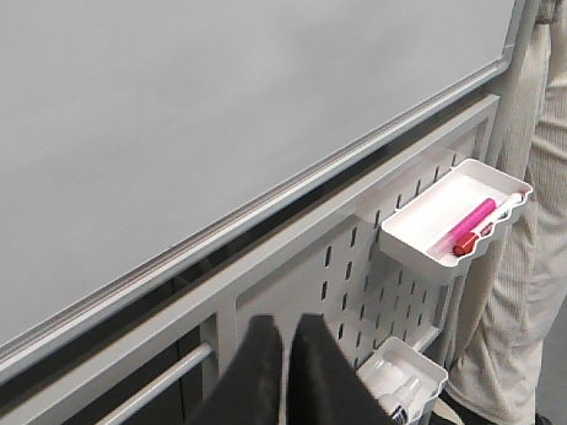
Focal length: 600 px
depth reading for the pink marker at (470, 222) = 65.7 centimetres
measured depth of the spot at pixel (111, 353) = 36.1 centimetres
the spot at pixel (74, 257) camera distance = 30.8 centimetres
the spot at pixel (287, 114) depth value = 39.9 centimetres
